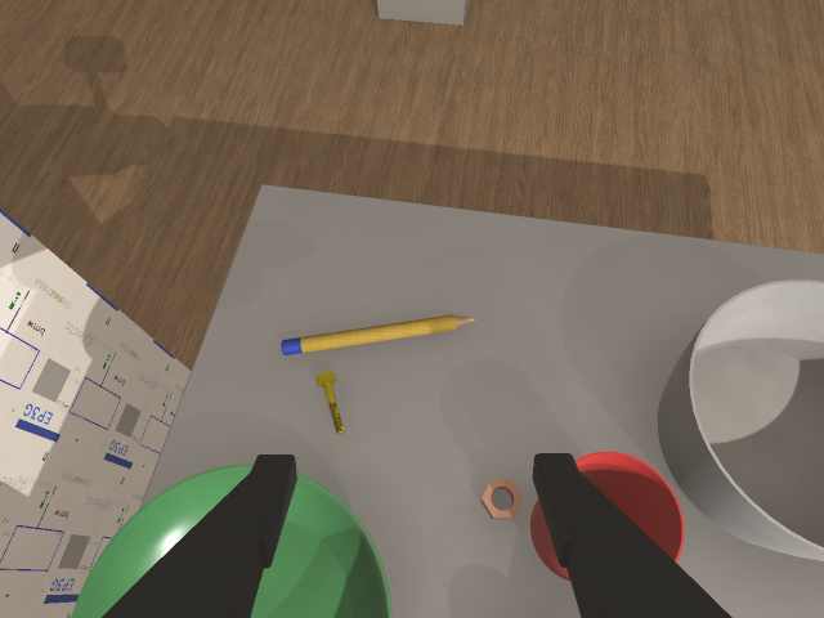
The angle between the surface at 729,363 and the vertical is 90°.
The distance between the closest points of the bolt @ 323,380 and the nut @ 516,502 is 86 mm.
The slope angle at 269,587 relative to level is 0°.
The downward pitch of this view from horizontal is 64°.
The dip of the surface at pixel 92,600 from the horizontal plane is 82°.
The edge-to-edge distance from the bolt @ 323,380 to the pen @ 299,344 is 17 mm.
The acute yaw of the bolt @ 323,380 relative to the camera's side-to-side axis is 72°.
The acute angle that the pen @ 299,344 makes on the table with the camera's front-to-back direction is 86°.
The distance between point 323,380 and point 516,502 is 130 mm.
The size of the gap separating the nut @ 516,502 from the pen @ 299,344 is 95 mm.
